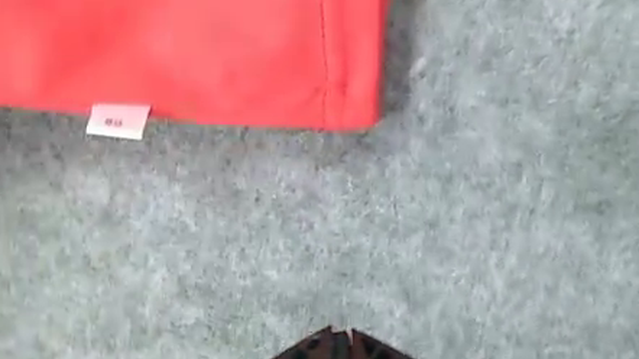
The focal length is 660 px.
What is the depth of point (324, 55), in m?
0.201
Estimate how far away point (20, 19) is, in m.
0.190
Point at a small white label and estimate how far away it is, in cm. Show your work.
Pixel: (120, 123)
Opposite edges: (87, 122), (145, 122)
Size in pixels = 145 - 87 = 58 px
Physical size ≈ 1.6 cm
Distance from the camera = focal length × physical size / size in pixels = 660 × 1.6 / 58 = 18.2 cm
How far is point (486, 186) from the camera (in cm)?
23.4
